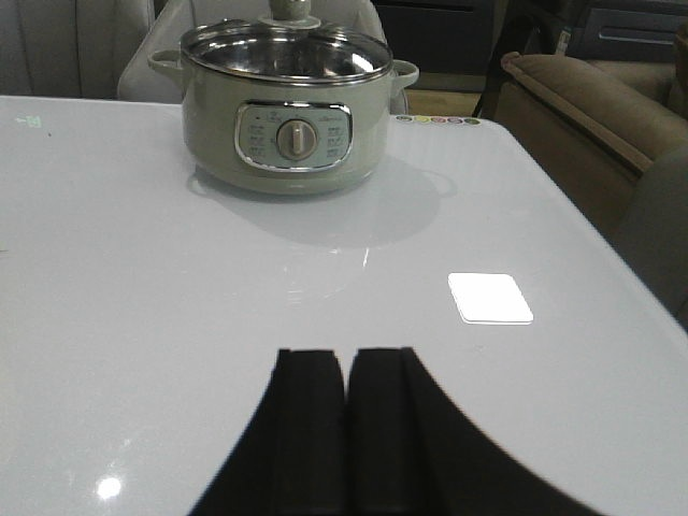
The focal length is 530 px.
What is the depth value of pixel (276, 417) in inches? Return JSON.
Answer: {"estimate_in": 3.6}
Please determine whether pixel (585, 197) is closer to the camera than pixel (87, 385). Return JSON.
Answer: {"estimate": false}
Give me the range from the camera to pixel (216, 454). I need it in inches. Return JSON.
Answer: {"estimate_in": 13.1}
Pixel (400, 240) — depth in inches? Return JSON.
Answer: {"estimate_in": 21.8}
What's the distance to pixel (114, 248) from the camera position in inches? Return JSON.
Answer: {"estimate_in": 19.7}
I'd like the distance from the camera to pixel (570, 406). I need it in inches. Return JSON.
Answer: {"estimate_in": 15.3}
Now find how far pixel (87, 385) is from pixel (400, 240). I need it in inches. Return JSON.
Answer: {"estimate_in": 12.5}
